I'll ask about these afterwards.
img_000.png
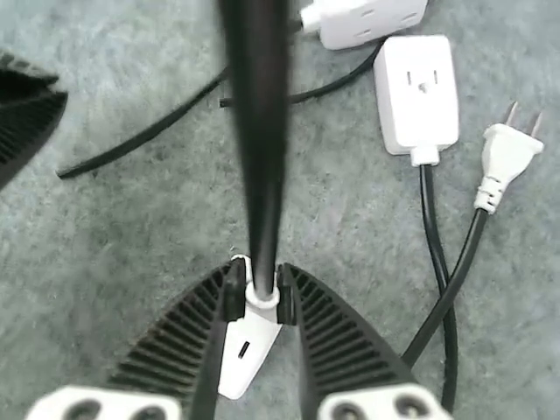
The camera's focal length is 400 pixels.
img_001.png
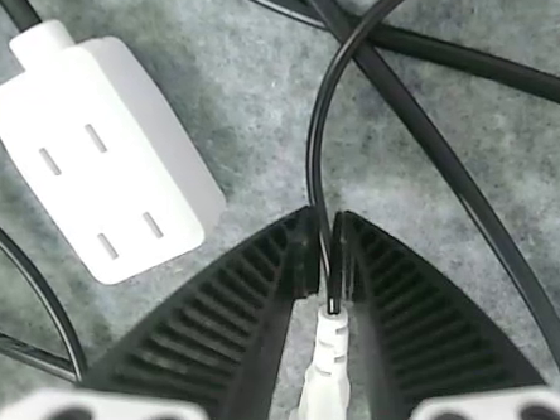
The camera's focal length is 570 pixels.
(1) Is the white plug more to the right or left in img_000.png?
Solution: right
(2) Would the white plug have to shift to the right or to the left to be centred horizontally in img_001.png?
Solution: right
